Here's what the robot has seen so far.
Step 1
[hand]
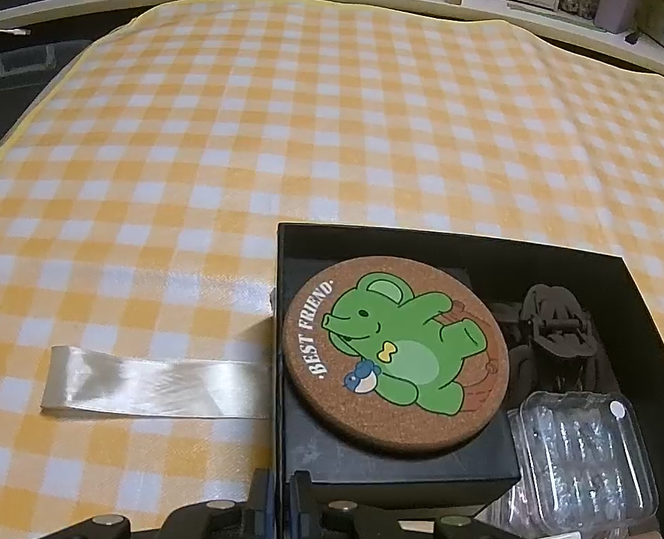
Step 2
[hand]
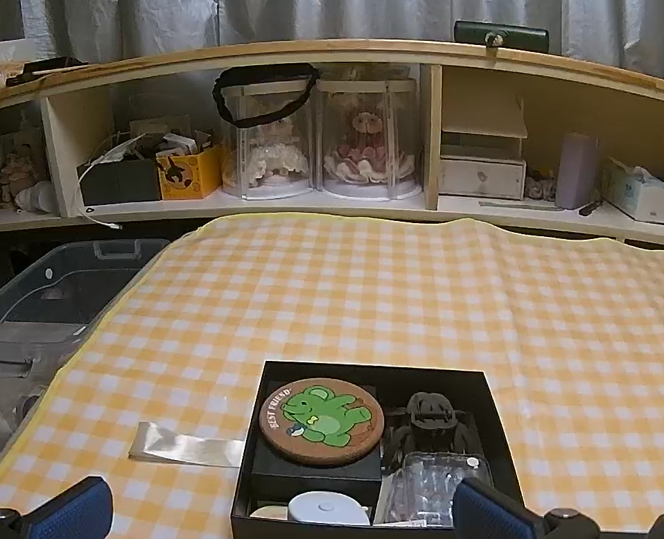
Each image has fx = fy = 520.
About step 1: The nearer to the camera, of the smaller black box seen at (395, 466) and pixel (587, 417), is the smaller black box seen at (395, 466).
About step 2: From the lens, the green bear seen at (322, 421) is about 38.7 centimetres away.
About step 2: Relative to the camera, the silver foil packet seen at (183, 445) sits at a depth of 42.2 centimetres.
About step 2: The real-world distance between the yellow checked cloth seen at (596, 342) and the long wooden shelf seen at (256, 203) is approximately 61.0 centimetres.
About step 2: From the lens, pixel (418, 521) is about 34.0 centimetres away.
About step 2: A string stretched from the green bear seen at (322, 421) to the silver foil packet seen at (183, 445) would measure 13.3 centimetres.
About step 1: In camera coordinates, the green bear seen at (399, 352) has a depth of 20.8 centimetres.
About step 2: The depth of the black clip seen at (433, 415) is 41.5 centimetres.
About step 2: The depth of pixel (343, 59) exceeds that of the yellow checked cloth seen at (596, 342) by 17.8 centimetres.
